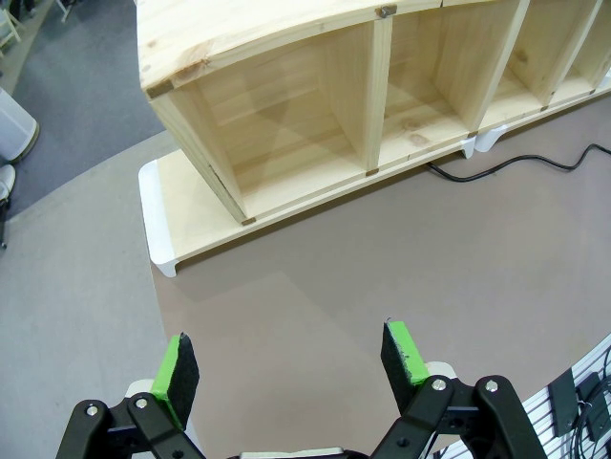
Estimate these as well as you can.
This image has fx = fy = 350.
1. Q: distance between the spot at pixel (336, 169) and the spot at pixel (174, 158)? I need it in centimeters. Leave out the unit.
28.2
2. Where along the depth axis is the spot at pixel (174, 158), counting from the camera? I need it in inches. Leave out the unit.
22.0
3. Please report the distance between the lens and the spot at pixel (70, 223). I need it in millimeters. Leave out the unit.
1559
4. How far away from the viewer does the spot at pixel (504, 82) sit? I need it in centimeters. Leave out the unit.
52.1
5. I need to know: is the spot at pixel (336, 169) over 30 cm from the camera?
Yes
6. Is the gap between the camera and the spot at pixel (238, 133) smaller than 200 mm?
No
